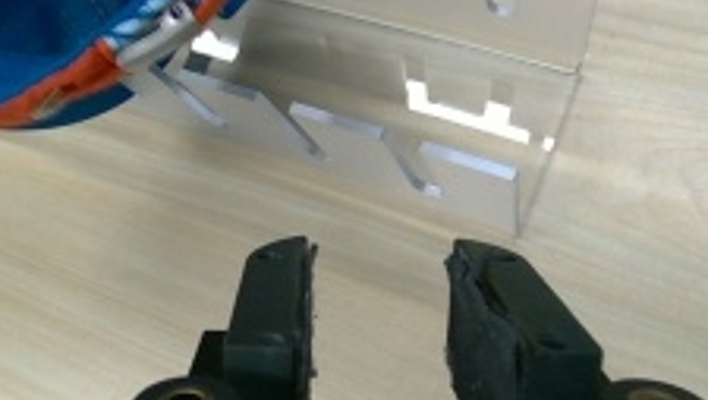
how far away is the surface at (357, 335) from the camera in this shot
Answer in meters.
0.239 m
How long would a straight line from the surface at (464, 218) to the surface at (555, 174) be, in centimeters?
3.4 cm
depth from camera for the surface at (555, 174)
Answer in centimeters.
23.9 cm
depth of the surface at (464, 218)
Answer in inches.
9.4 in
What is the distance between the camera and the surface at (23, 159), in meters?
0.297 m
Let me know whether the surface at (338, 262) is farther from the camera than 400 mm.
no
